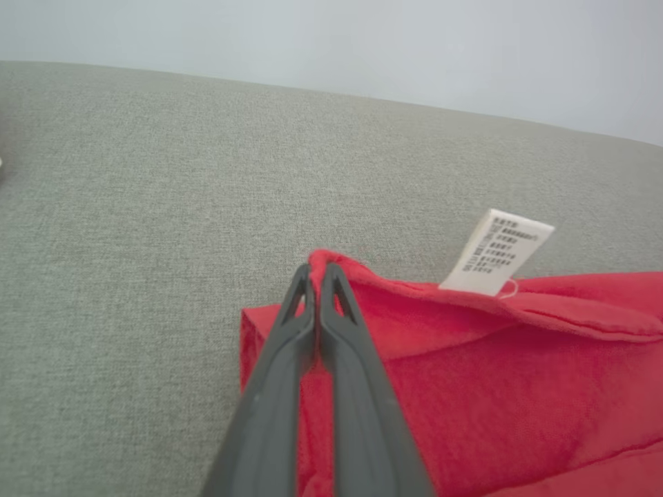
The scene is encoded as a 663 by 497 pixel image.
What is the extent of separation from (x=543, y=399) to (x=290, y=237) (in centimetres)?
14.5

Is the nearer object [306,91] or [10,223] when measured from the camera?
[10,223]

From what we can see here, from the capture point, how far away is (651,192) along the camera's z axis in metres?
0.34

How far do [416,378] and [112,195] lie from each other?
181 millimetres

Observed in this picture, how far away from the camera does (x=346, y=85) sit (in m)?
0.51

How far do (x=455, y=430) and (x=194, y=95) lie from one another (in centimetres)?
29.6

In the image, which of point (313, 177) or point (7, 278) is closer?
point (7, 278)

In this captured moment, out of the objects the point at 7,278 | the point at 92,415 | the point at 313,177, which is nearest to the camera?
the point at 92,415

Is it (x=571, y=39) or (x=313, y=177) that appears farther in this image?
(x=571, y=39)

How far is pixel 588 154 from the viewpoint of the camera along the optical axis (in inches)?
14.80

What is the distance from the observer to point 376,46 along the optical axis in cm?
47.8

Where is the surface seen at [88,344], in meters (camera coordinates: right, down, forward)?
(-0.098, 0.039, 0.130)

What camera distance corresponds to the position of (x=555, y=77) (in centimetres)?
57.0

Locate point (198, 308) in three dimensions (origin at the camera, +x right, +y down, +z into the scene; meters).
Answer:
(-0.060, 0.027, 0.149)

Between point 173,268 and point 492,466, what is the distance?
0.16 m

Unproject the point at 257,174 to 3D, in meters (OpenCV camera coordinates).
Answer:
(-0.047, -0.048, 0.214)

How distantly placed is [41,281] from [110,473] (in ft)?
0.29

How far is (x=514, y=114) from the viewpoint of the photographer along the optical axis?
0.61m

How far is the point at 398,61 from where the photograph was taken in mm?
500

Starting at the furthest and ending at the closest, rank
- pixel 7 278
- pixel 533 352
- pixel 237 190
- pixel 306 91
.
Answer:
1. pixel 306 91
2. pixel 237 190
3. pixel 533 352
4. pixel 7 278

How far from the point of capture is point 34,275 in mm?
141

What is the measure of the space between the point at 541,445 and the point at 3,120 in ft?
1.17

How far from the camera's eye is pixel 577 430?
6.17 inches
